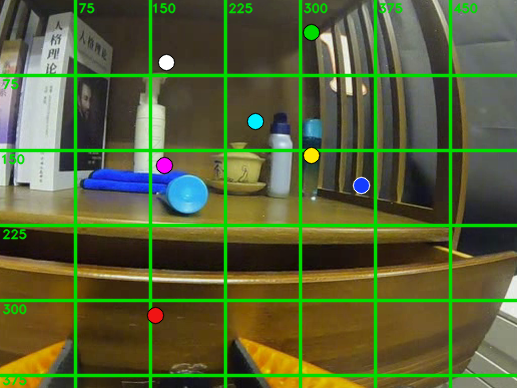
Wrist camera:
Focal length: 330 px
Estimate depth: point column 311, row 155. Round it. about 54cm
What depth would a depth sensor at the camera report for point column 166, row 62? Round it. about 54cm
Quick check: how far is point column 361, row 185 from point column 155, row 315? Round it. about 41cm
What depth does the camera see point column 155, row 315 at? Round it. about 13cm
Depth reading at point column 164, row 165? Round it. about 56cm
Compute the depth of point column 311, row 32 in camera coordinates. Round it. about 59cm
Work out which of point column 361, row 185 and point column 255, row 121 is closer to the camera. point column 361, row 185
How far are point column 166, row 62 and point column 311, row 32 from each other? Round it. about 30cm
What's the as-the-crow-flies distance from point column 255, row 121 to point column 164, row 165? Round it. about 19cm
